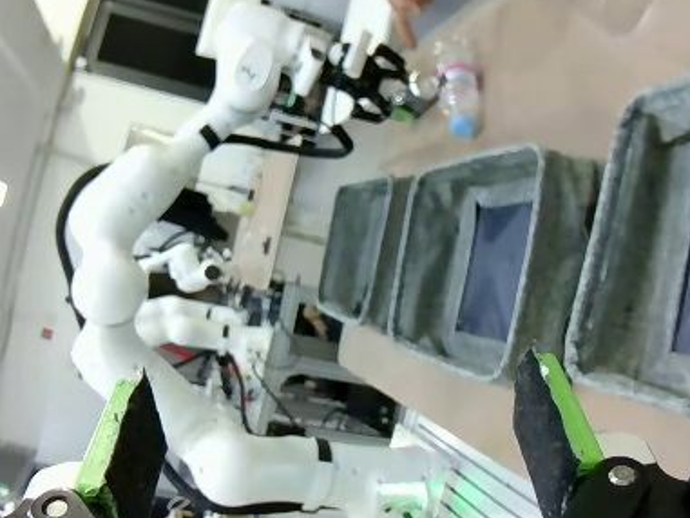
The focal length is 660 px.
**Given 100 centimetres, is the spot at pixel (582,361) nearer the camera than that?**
Yes.

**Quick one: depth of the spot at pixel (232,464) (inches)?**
37.8 inches or so.

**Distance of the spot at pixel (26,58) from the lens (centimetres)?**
Close to 420.9 centimetres.

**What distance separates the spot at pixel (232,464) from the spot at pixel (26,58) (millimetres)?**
It comes to 4239 millimetres.

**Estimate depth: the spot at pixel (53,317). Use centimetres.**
522.0 centimetres or so.

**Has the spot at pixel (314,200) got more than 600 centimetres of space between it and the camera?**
No.

